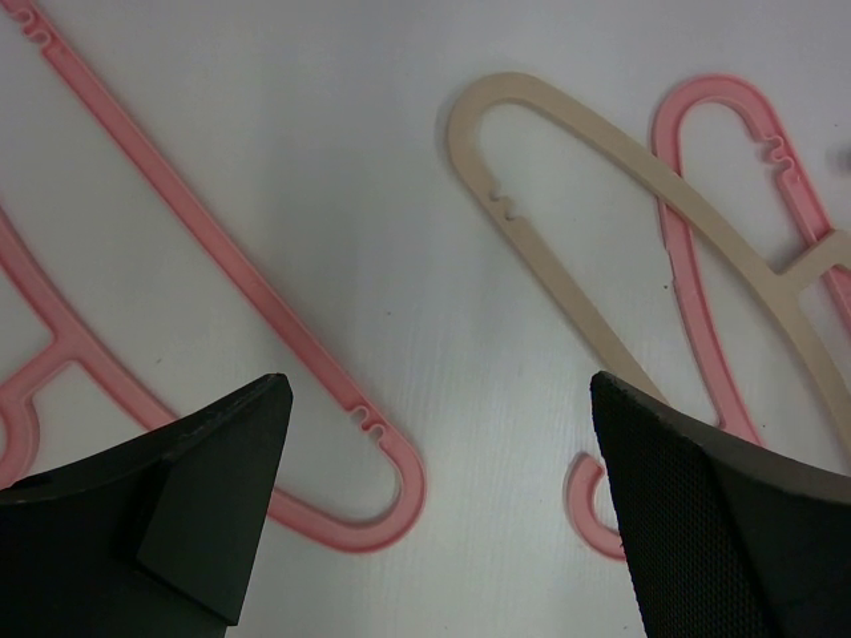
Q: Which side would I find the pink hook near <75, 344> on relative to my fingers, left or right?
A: left
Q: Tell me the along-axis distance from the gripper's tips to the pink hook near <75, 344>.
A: approximately 9.6 centimeters
